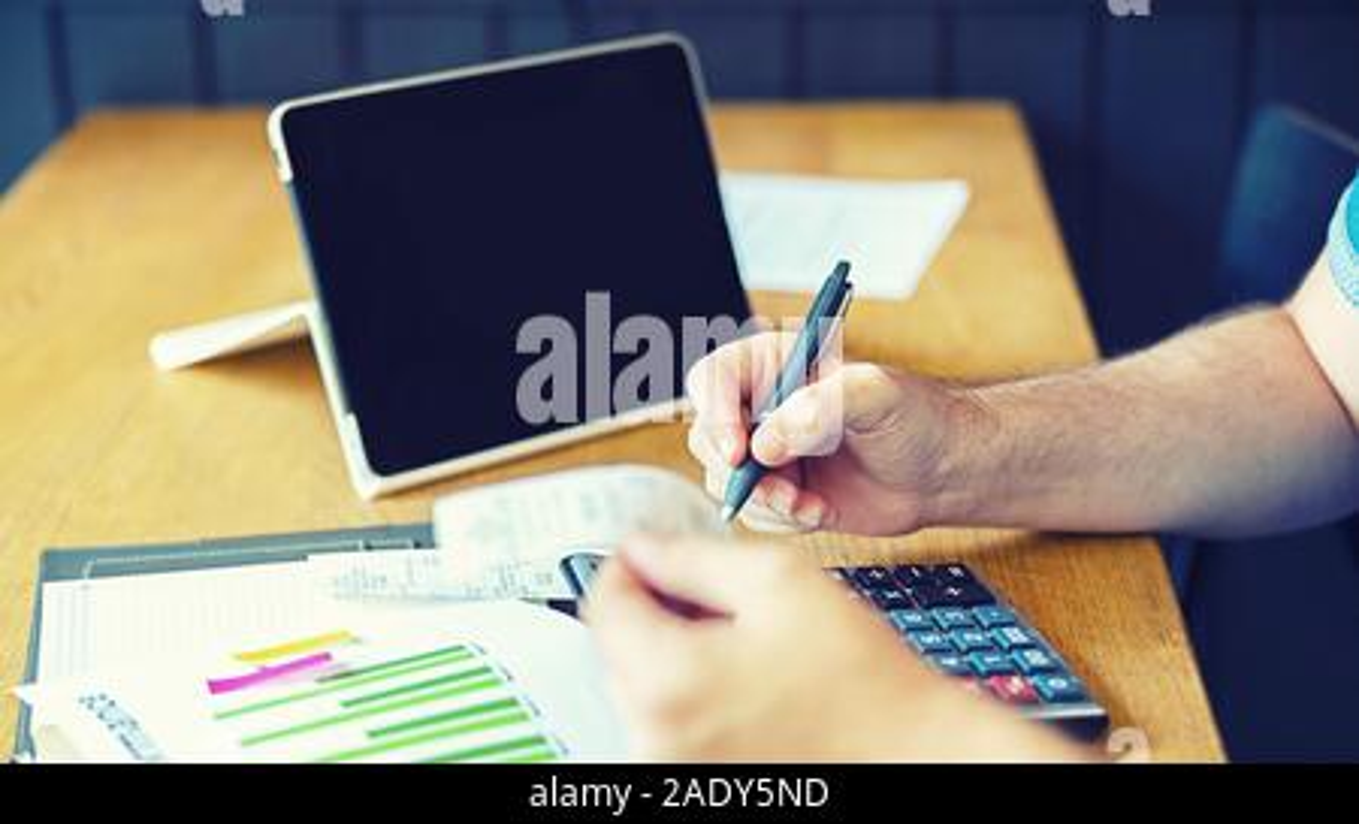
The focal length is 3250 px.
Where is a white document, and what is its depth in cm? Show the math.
Pixel: (224, 614)
Endpoints: (43, 662), (599, 680)
Size in pixels = √((599 − 43)² + (680 − 662)²) = 556 px
Real size ≈ 23.3 cm
Depth = focal length × real size / size in pixels = 3250 × 23.3 / 556 = 136.2 cm
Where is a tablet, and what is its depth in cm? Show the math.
Pixel: (505, 255)
Endpoints: (324, 369), (705, 122)
Size in pixels = √((705 − 324)² + (369 − 122)²) = 454 px
Real size ≈ 23.0 cm
Depth = focal length × real size / size in pixels = 3250 × 23.0 / 454 = 164.6 cm
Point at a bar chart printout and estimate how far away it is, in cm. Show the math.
Pixel: (394, 713)
Endpoints: (212, 716), (539, 713)
Size in pixels = √((539 − 212)² + (716 − 713)²) = 327 px
Real size ≈ 13.0 cm
Depth = focal length × real size / size in pixels = 3250 × 13.0 / 327 = 129.2 cm
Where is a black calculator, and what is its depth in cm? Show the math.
Pixel: (955, 638)
Endpoints: (569, 559), (1106, 716)
Size in pixels = √((1106 − 569)² + (716 − 559)²) = 559 px
Real size ≈ 23.5 cm
Depth = focal length × real size / size in pixels = 3250 × 23.5 / 559 = 136.6 cm
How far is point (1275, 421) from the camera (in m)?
1.585
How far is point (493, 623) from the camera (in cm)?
138.0
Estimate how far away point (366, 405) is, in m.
1.594
